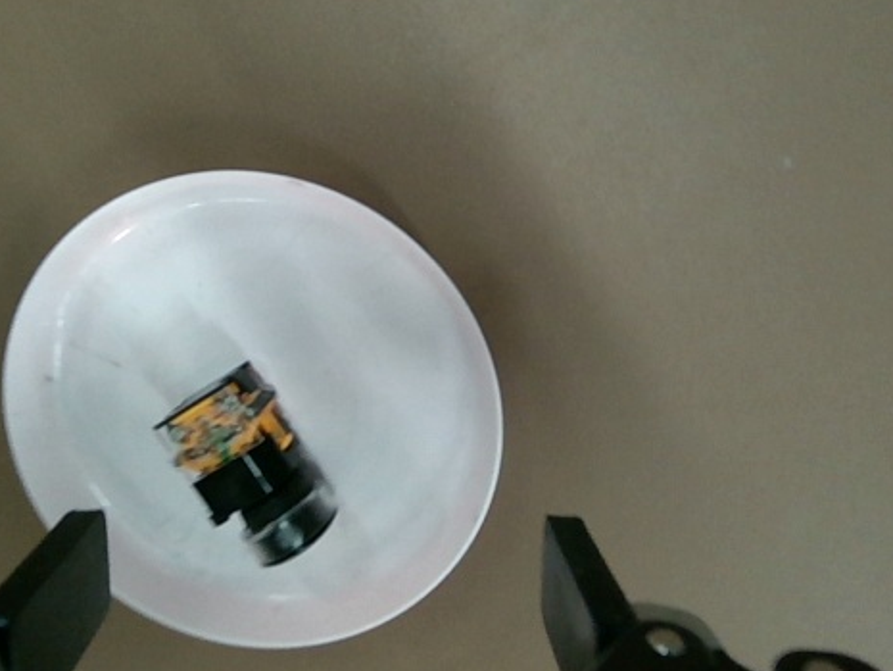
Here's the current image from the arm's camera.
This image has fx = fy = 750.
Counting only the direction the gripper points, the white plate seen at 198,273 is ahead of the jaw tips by 118 mm.
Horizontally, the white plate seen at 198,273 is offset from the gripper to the left.
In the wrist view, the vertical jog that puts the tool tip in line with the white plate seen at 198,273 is 42 mm up.
